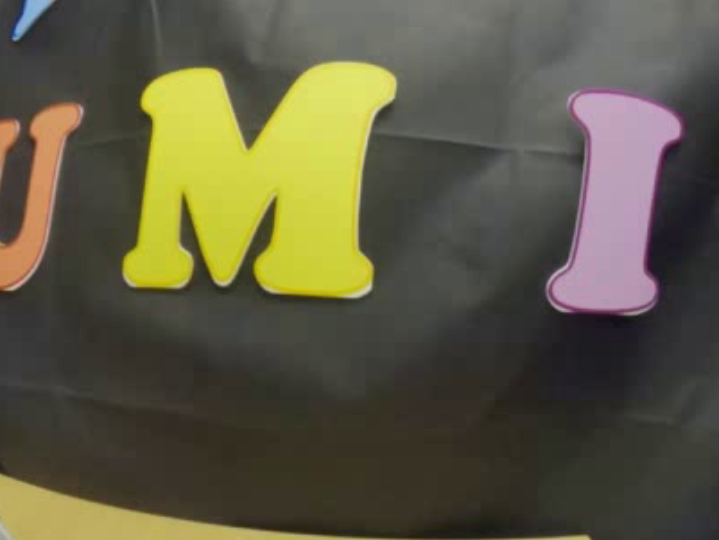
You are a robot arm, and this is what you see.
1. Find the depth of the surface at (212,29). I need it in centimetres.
67.1
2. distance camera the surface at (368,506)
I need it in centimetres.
69.1
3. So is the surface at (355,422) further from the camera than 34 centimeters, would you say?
Yes.
